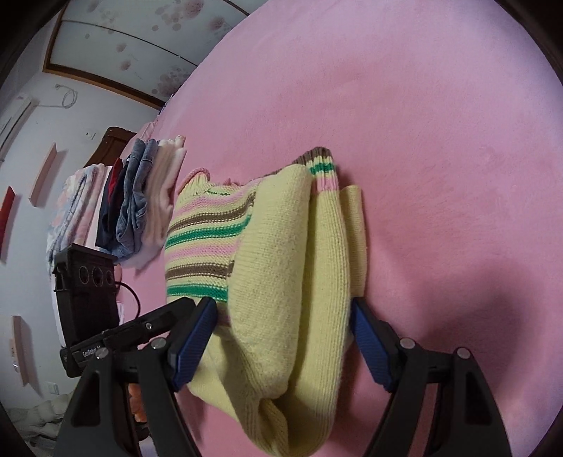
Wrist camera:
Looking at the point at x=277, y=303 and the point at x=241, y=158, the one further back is the point at x=241, y=158.
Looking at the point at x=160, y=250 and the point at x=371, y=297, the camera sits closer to the point at x=371, y=297.
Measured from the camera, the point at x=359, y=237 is 11.1 centimetres away.
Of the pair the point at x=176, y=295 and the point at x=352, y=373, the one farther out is the point at x=176, y=295.
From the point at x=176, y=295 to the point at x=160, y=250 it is 26.7 centimetres.
